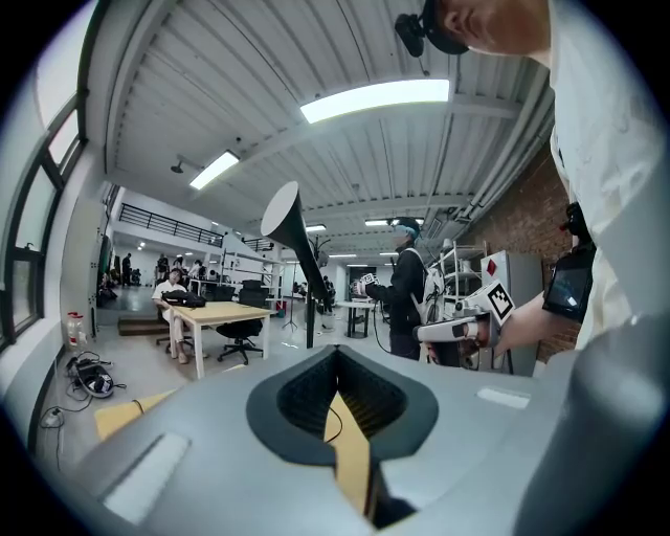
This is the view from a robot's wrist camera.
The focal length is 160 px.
What distance separates the surface at <356, 126> from the camera? Roughly is fine. Tell me briefly. I'd say 1.4 meters.
What distance is the surface at <199, 202> from the camera at? Roughly is fine. Tell me briefly. 2.9 meters.
depth from camera for the surface at <382, 181>
Roughly is fine. Tell me briefly. I'd estimate 2.4 meters.
Who's farther from the camera here, the surface at <354, 263> or the surface at <231, 331>? Tell me briefly. I'd go with the surface at <354, 263>.
What is the distance between the camera and the surface at <304, 329>? Roughly is fine. Tell me briefly. Close to 3.9 meters.
Can you tell how far the surface at <364, 156> is from the camera? Roughly is fine. Tell me briefly. It's 1.9 meters away.
